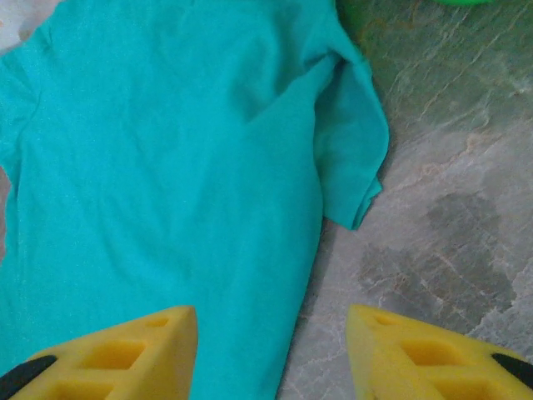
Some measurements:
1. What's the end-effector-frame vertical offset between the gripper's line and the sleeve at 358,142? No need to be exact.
22 millimeters up
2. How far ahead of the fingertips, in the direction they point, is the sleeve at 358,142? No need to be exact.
~103 millimeters
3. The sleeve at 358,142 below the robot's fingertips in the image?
no
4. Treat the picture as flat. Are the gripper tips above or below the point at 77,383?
above
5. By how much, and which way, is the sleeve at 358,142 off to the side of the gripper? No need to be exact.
48 millimeters right
